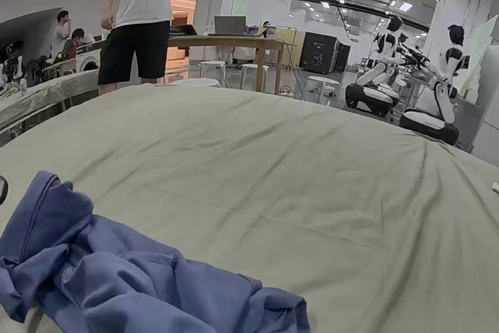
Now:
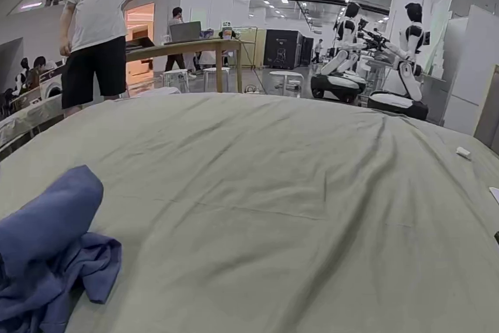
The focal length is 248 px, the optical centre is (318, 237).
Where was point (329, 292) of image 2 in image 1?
[393, 324]
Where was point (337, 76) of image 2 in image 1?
[372, 88]
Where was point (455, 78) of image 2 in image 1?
[489, 105]
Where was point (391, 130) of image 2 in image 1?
[433, 158]
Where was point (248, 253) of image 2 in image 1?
[318, 278]
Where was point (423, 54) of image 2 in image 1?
[461, 77]
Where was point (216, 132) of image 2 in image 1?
[268, 138]
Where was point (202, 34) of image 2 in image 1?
[246, 29]
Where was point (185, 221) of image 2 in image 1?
[250, 235]
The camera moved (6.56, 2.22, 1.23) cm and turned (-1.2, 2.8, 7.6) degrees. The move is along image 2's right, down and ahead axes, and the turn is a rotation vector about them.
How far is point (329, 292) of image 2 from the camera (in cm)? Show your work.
In image 1: (393, 324)
Lens distortion: too large to triangulate
Depth ≈ 23.0 cm
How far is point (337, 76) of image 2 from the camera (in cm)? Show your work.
In image 1: (372, 88)
Lens distortion: too large to triangulate
Depth ≈ 312.1 cm
